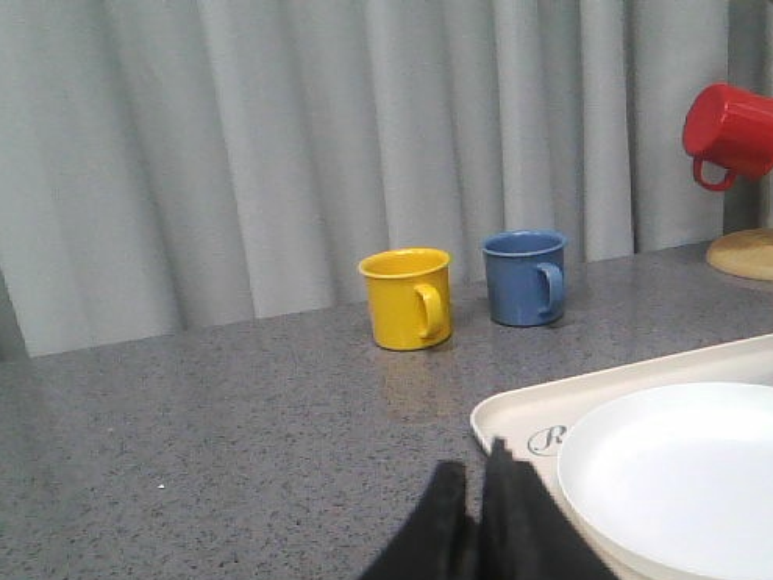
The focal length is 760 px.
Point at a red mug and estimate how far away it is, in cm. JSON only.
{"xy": [734, 135], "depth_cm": 67.3}
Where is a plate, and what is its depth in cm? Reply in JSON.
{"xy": [748, 479], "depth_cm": 41.5}
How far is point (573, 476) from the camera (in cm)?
41.7
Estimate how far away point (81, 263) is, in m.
0.678
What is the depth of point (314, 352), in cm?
65.1
